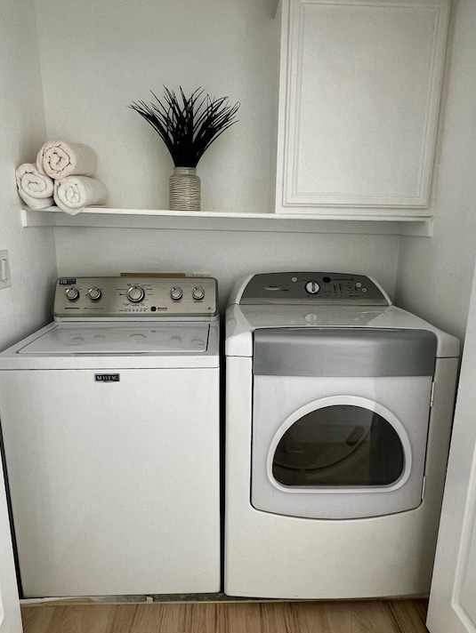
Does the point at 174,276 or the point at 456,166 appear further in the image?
the point at 174,276

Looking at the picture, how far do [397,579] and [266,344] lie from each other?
0.92 meters

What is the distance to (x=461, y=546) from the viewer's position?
4.15 feet

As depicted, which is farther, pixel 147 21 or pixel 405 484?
pixel 147 21

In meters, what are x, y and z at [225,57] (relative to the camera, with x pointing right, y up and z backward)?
(-0.05, 1.04, -1.96)

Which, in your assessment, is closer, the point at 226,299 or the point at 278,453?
the point at 278,453

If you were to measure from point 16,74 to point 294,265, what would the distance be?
4.18 feet

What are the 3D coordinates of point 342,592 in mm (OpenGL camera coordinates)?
(350, -920, -1554)

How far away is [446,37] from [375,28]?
0.81 ft

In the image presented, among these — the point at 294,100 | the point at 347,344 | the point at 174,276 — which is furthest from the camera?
the point at 174,276

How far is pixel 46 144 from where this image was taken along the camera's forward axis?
167 cm

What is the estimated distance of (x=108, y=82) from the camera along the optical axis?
1.95m

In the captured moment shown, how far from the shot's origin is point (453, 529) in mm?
1304

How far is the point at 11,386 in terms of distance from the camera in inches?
55.1

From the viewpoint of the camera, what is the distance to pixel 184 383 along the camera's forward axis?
4.66 ft

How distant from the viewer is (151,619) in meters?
1.53

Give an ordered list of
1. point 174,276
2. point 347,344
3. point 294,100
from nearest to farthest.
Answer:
point 347,344 < point 294,100 < point 174,276

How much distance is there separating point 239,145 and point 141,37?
55cm

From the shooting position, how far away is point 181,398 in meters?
1.43

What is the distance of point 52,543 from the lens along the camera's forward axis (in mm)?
1513

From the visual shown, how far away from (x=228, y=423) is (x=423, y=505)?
0.69 m

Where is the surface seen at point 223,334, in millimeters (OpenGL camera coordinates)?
(-55, -72, -1855)

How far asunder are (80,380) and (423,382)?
103 centimetres
